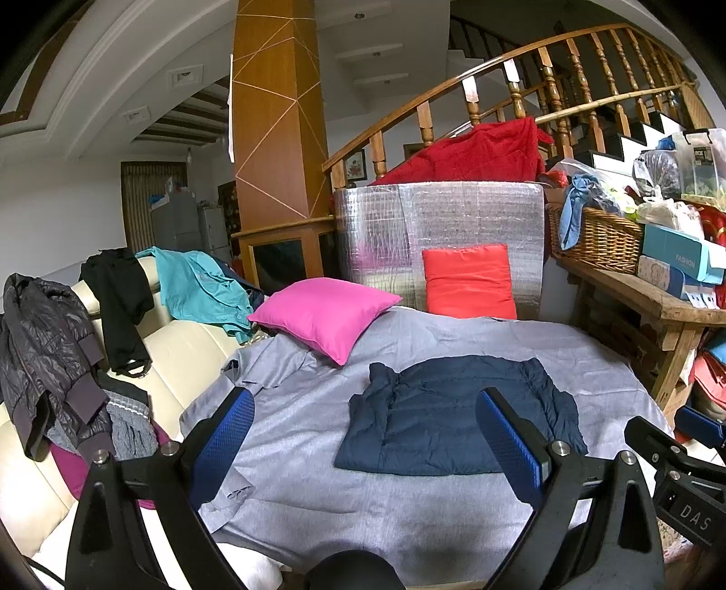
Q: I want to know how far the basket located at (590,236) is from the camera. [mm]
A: 714
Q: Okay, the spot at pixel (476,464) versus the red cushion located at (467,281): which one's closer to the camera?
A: spot at pixel (476,464)
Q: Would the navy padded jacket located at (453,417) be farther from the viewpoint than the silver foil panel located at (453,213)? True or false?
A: false
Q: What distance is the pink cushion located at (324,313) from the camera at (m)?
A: 0.866
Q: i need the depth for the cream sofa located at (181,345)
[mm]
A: 712
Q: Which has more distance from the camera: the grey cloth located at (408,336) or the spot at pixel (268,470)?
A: grey cloth located at (408,336)
